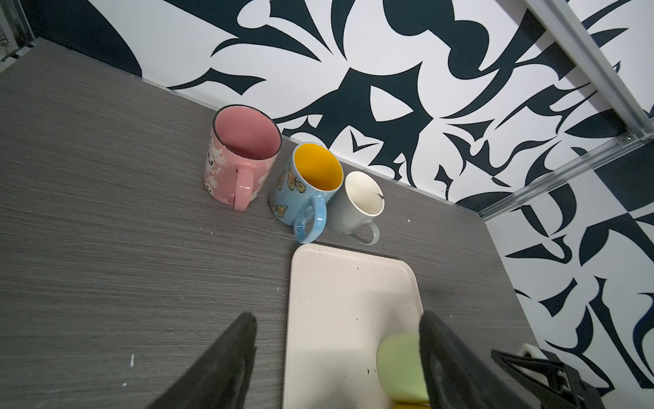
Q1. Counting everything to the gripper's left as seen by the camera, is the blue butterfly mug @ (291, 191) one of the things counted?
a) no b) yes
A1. b

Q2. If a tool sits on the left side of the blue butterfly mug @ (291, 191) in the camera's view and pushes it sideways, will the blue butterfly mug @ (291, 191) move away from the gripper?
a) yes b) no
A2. b

